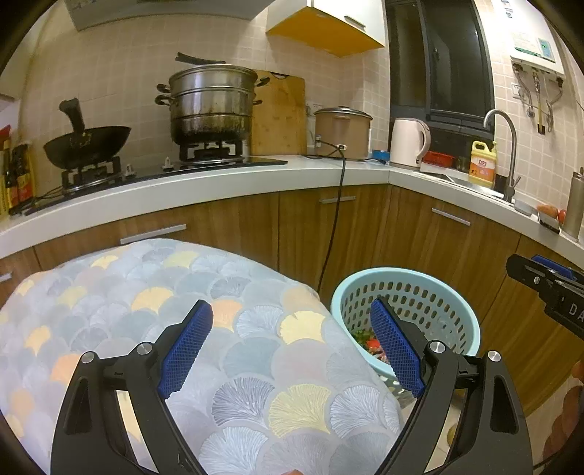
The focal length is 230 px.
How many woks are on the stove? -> There is one wok on the stove.
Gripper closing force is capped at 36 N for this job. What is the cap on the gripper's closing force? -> The closing force is capped at 36 N.
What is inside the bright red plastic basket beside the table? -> The basket beside the table is pale green, not red, and it holds something small and reddish.
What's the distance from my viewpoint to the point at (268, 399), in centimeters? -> About 14.6cm.
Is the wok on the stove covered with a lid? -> No, it isn't.
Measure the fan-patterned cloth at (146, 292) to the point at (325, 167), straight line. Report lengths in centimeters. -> About 49.5cm.
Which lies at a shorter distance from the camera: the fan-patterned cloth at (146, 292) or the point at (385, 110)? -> The fan-patterned cloth at (146, 292).
